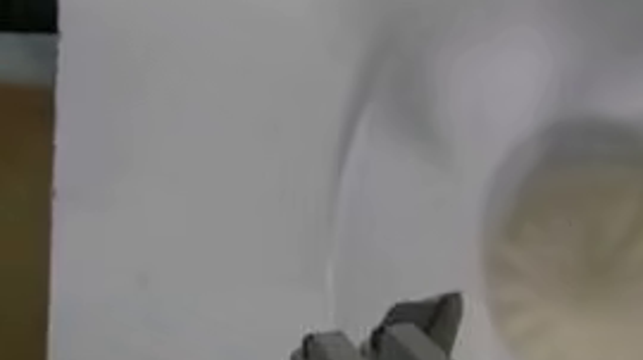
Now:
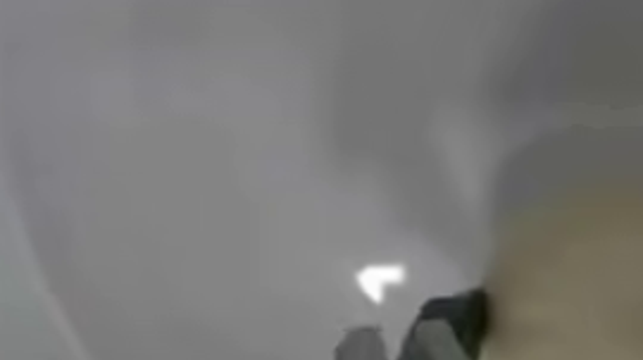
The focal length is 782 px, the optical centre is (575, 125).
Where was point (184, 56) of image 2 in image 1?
[459, 261]
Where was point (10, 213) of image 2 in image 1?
out of view
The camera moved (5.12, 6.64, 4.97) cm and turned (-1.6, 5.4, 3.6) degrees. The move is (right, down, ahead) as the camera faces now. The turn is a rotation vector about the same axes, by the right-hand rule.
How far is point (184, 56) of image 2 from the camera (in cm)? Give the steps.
In image 1: (459, 261)
Lens distortion: small
Without the rotation = (459, 261) rotated by (1.6, -5.4, -3.6) degrees = (391, 250)
Shift in x = 391 - 184 = 207 px
Pixels from centre = 391 - 575 = -184 px
Depth = (focal length * move right - pixels from centre * move ahead) / shift = (782 * 5.12 - (-184) * 4.97) / 207 = (4003.84 - (-914.48)) / 207 = 4918.32 / 207 = 23.8 cm
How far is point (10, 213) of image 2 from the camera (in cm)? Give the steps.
In image 1: out of view, so can't triangulate
Depth by eye ≈ 23.4 cm
